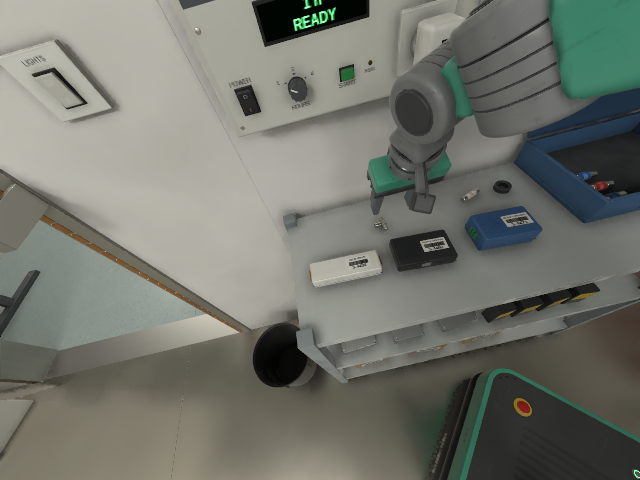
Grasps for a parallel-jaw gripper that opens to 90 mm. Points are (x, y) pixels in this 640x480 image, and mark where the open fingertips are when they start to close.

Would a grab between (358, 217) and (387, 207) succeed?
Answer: No

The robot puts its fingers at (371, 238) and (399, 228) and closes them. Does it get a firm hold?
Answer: No

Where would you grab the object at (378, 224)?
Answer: [[369, 228], [390, 220]]

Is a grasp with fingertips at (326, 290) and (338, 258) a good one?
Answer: Yes

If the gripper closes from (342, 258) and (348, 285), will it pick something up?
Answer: Yes

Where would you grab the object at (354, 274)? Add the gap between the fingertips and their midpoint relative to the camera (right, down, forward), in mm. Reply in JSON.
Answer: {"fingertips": [[332, 257], [340, 291]], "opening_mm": 87, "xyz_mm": [36, 74, 515]}

